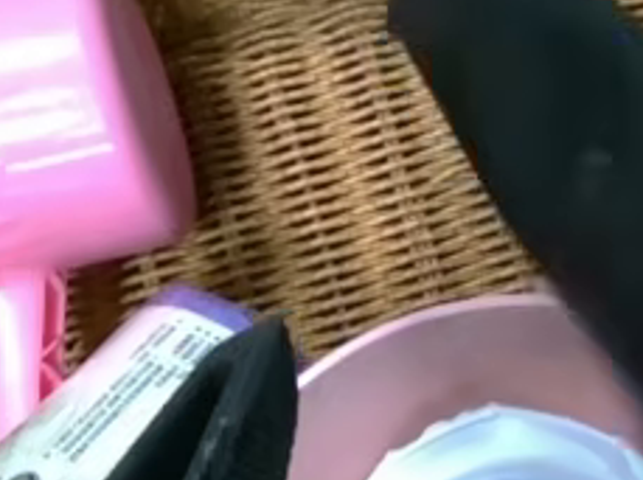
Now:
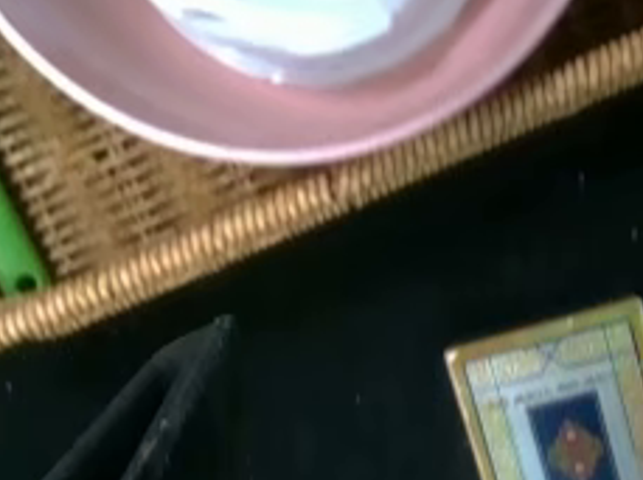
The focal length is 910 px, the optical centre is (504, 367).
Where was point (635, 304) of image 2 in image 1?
out of view
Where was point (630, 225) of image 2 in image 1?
out of view
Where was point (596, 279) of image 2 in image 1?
out of view
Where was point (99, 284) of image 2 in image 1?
out of view
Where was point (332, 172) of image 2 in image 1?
out of view
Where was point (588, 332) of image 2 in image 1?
out of view
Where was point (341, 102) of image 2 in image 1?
out of view
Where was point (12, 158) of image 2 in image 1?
out of view
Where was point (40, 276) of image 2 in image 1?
out of view
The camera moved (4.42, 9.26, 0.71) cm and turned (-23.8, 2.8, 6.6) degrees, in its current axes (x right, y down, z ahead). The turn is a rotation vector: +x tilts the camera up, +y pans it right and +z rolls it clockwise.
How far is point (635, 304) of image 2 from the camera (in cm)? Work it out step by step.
In image 1: out of view, so can't triangulate
Depth ≈ 27.4 cm
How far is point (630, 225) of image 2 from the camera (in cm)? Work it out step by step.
In image 1: out of view, so can't triangulate
Depth ≈ 28.5 cm
